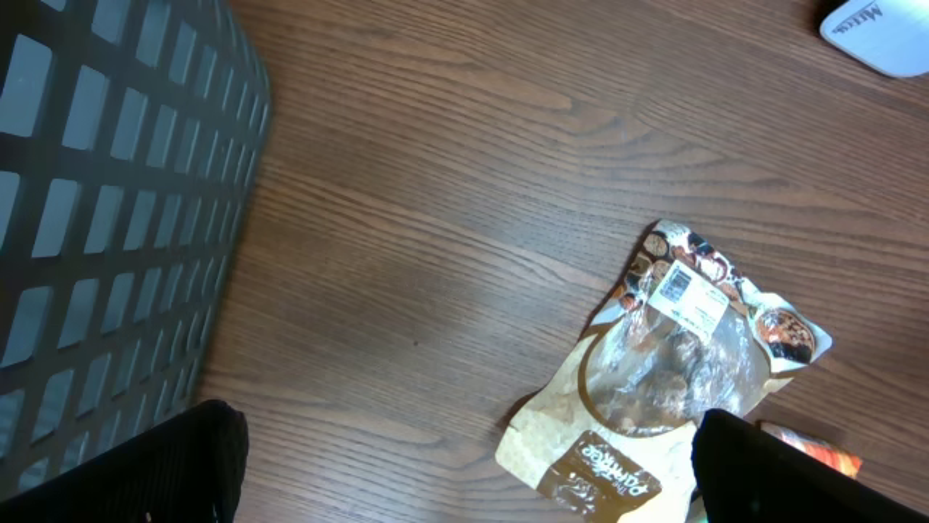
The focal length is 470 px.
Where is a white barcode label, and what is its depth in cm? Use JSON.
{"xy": [688, 299], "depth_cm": 34.6}
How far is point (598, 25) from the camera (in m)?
0.364
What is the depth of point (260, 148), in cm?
34.2
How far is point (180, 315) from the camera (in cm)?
28.4
